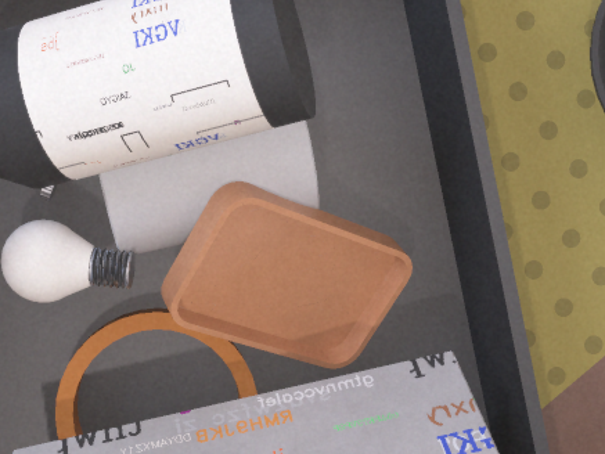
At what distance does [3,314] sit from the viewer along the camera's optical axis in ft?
1.695

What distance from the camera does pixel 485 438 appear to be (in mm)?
438

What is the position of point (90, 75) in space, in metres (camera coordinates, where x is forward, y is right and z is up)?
(0.403, -0.076, 0.054)

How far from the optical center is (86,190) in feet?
1.708

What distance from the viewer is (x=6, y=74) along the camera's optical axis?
1.344 ft

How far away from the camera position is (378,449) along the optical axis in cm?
43.8

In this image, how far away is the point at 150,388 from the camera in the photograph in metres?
0.524

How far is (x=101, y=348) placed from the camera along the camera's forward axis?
1.634 feet

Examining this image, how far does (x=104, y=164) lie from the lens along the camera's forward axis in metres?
0.425

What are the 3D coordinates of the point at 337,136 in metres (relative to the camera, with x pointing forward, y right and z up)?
(0.534, 0.016, 0.043)

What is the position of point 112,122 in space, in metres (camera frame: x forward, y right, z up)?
(0.408, -0.069, 0.038)

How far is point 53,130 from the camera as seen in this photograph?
0.410 m
